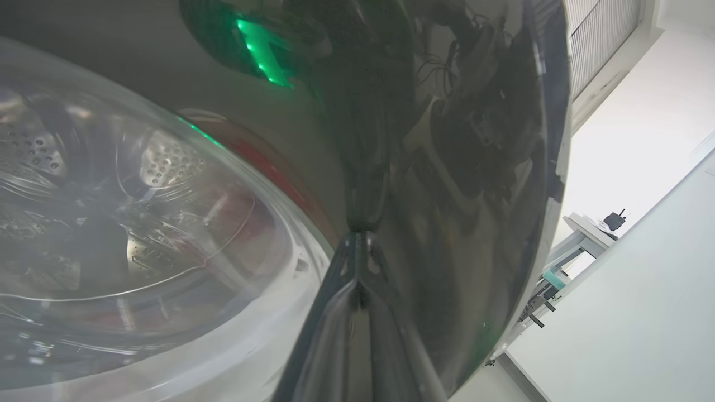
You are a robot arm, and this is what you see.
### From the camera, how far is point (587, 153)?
2.03 m

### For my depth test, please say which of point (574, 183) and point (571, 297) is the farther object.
point (574, 183)

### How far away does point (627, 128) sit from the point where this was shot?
1.86 m

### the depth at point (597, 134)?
1.99 m

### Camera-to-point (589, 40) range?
1.75 m

